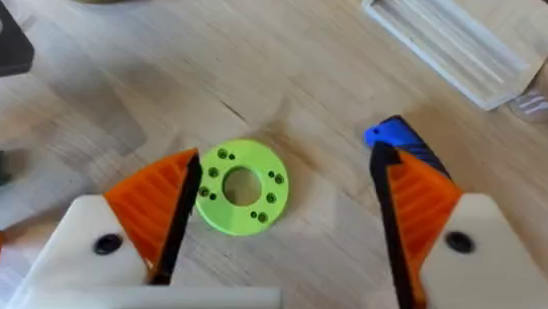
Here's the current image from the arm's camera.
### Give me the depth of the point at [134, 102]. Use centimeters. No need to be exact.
The camera sees the point at [134, 102] at a depth of 38 centimeters.

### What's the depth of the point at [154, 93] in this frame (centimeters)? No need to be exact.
The range from the camera to the point at [154, 93] is 38 centimeters.

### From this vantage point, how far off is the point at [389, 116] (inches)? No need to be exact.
The point at [389, 116] has a depth from the camera of 16 inches.

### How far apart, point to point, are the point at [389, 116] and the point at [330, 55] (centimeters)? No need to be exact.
The direct distance between the point at [389, 116] and the point at [330, 55] works out to 10 centimeters.

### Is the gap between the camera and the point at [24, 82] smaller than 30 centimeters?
no

